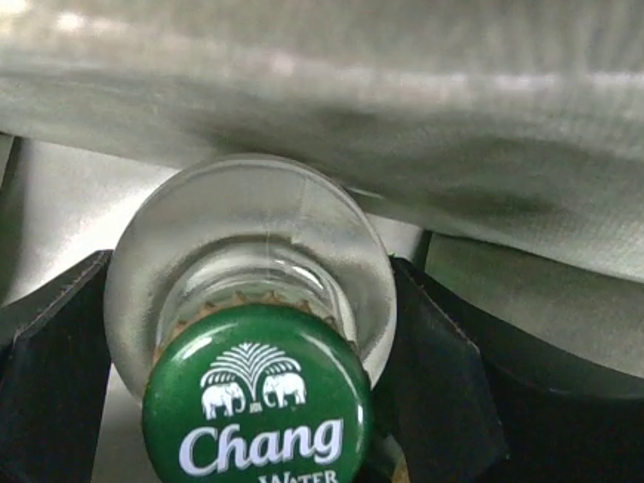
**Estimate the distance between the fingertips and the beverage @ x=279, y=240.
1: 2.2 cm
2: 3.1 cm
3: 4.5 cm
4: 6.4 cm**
3: 4.5 cm

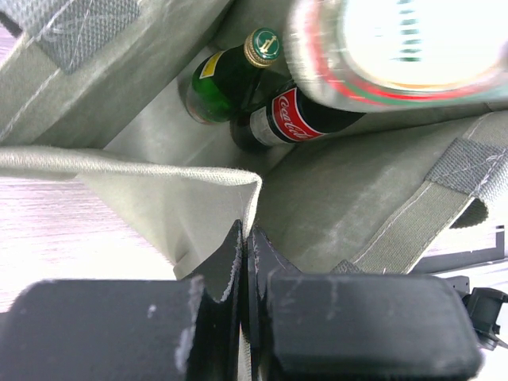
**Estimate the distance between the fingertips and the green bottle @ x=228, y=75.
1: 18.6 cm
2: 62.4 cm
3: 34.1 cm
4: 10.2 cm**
1: 18.6 cm

